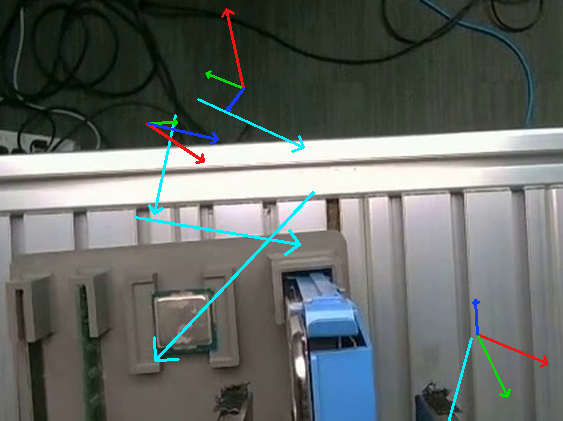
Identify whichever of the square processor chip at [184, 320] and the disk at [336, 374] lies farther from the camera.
the square processor chip
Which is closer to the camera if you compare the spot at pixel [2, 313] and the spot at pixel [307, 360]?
the spot at pixel [307, 360]
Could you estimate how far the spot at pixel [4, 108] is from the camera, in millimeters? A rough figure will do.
1165 millimeters
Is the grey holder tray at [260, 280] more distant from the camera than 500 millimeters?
no
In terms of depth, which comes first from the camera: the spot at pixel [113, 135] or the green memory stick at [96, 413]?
the green memory stick at [96, 413]
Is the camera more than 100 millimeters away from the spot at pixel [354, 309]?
yes
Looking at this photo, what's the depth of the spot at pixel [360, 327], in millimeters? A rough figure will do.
179 millimeters
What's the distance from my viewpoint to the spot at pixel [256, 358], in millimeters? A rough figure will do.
322 millimeters
